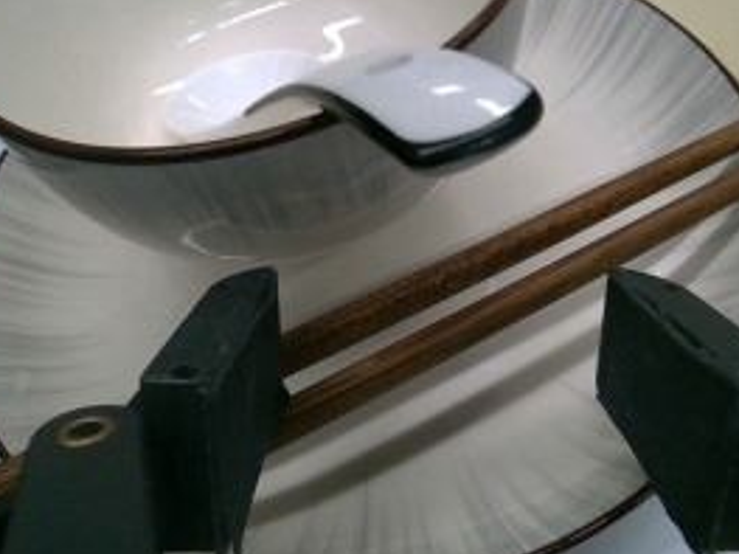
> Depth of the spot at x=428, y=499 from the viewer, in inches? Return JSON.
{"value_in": 4.6}
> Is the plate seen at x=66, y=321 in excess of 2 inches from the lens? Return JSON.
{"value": true}
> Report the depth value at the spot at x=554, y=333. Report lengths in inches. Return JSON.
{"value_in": 5.4}
